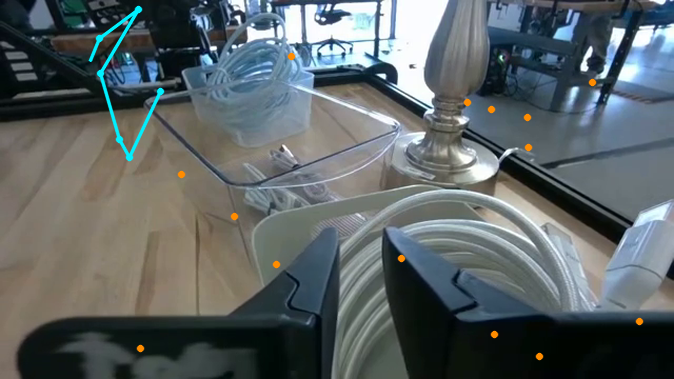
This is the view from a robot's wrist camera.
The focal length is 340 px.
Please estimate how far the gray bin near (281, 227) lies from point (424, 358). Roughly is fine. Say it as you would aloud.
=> fourteen centimetres
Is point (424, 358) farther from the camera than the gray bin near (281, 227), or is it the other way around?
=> the gray bin near (281, 227)
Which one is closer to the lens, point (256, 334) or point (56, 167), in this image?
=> point (256, 334)
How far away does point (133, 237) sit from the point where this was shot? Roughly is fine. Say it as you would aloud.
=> thirty-two centimetres
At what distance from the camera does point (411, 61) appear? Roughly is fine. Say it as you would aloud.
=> four hundred ten centimetres
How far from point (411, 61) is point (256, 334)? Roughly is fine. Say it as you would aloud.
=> four hundred forty-four centimetres
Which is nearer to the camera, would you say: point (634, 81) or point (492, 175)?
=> point (492, 175)
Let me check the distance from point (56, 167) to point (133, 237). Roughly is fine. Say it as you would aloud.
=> twenty-two centimetres
